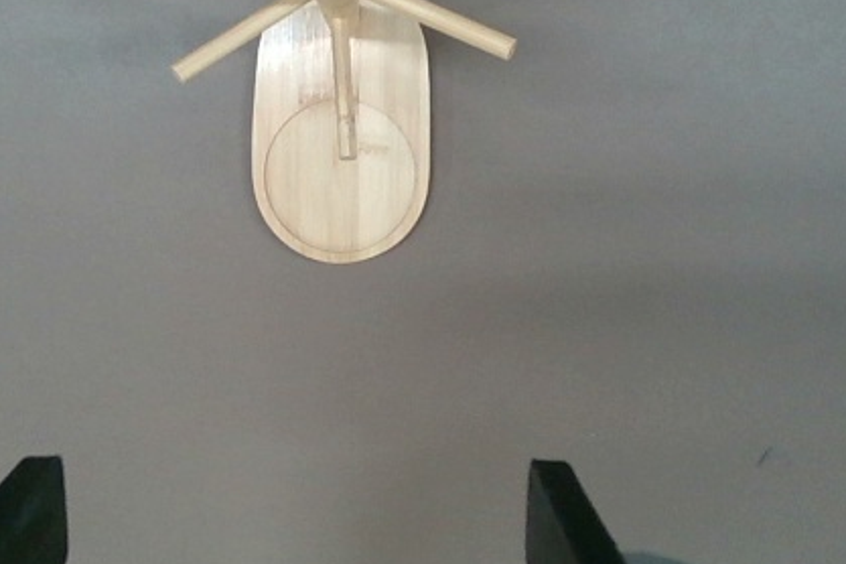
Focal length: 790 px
1. Compute the lateral displacement of the rack located at (339,100) from the center of the fingertips. [inches]
0.3 in right, roughly.
2. tcp to the rack located at (339,100) along the approach axis, how far
[inches]
Looks like 11.4 in.
